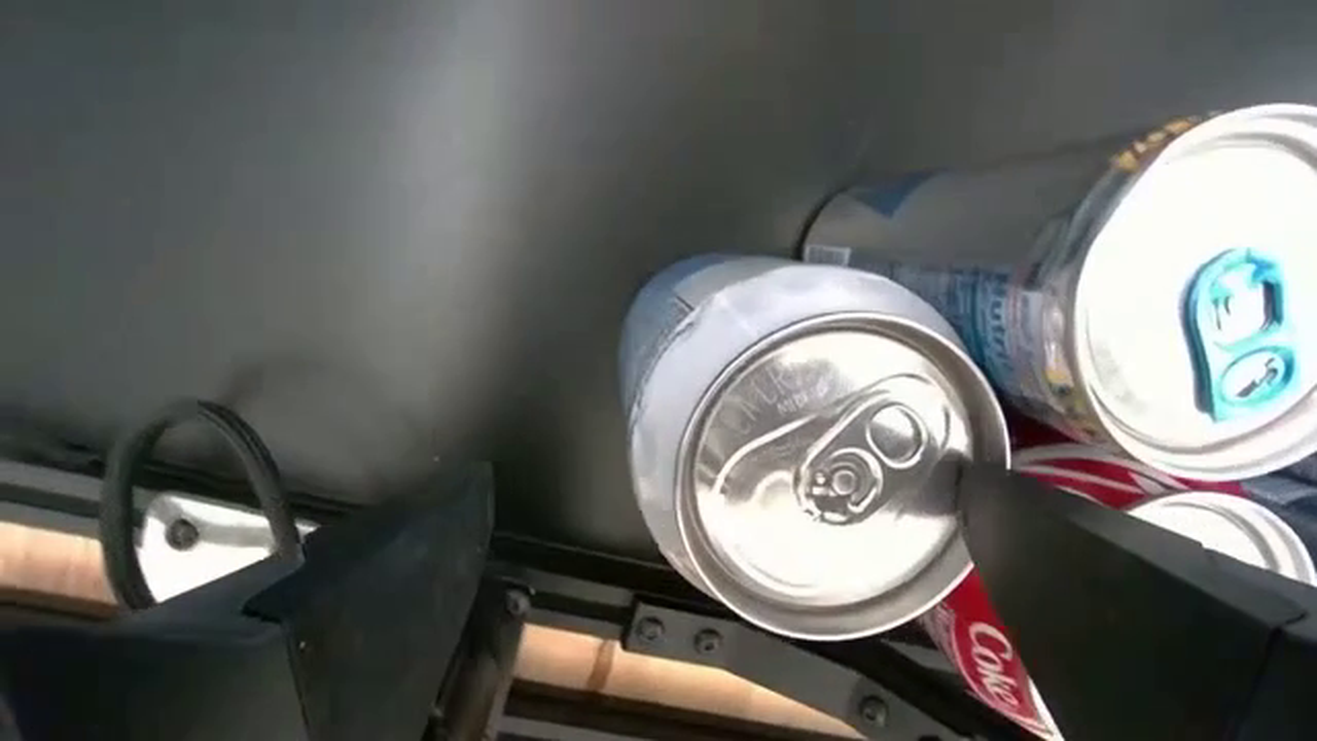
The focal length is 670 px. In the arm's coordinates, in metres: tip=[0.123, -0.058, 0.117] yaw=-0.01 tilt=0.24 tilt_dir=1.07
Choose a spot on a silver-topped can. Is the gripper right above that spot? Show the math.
Silver-topped can: at (813, 484)
Where the gripper would land: (726, 492)
Gap right in the image ~ 0.013 m
Gap up in the image ~ 0.002 m
Image right, in the arm's axes = (cos(yaw), sin(yaw)) = (cos(-0.01), sin(-0.01)) = (1.000, -0.010)
Image up, in the arm's axes = (-sin(yaw), cos(yaw)) = (0.010, 1.000)
Move = gap right * image right + gap up * image up = 0.013 * (1.000, -0.010) + 0.002 * (0.010, 1.000) = (0.013, 0.002) m
Goal = tip + move = (0.123, -0.058) + (0.013, 0.002) = (0.136, -0.056) m
Distance to move = sqrt(0.013**2 + 0.002**2) = 0.013 m
Lined up (within 0.02 m)? 0.013 < 0.02, so yes
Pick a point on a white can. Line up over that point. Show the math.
White can: at (1215, 328)
Where the gripper would land: (726, 492)
Gap right in the image ~ 0.065 m
Gap up in the image ~ 0.028 m
Image right, in the arm's axes = (cos(yaw), sin(yaw)) = (cos(-0.01), sin(-0.01)) = (1.000, -0.010)
Image up, in the arm's axes = (-sin(yaw), cos(yaw)) = (0.010, 1.000)
Move = gap right * image right + gap up * image up = 0.065 * (1.000, -0.010) + 0.028 * (0.010, 1.000) = (0.065, 0.027) m
Goal = tip + move = (0.123, -0.058) + (0.065, 0.027) = (0.188, -0.031) m
Distance to move = sqrt(0.065**2 + 0.027**2) = 0.070 m
Already lined up (within 0.02 m)? 0.070 >= 0.02, so no
